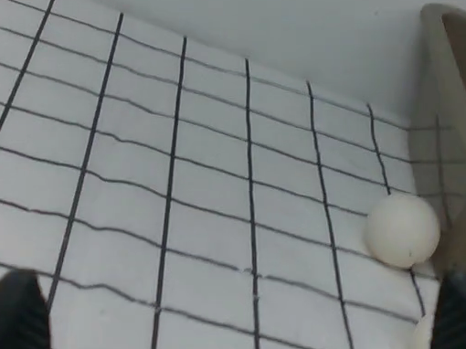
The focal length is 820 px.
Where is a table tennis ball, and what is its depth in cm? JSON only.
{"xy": [403, 232], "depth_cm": 44.6}
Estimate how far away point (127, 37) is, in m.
0.569
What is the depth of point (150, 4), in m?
0.598
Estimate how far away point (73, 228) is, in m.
0.393
